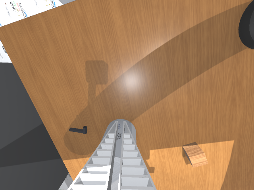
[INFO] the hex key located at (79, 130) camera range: 249 millimeters.
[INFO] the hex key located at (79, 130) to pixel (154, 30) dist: 282 millimeters.
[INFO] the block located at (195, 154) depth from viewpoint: 215 millimeters.
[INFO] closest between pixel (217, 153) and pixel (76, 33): Pixel (76, 33).
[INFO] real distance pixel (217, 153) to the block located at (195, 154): 88 millimeters.
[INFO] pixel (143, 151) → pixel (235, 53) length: 292 millimeters.
